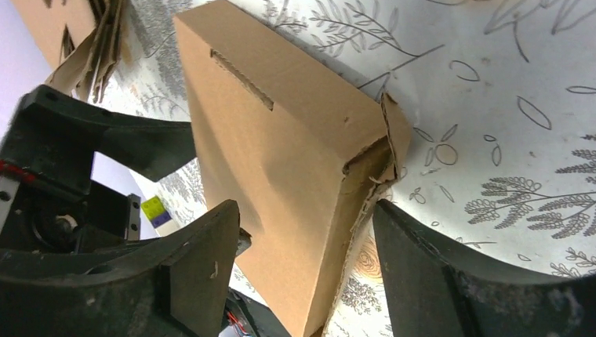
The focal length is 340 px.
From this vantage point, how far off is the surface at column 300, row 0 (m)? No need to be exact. approximately 0.15 metres
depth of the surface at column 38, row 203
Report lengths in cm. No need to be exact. approximately 20 centimetres
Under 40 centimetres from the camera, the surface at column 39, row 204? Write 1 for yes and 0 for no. 1
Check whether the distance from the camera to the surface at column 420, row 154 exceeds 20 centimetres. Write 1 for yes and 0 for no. 0
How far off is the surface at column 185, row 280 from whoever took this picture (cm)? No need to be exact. approximately 9 centimetres
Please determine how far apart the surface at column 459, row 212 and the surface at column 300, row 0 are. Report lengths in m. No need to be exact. approximately 0.11 metres
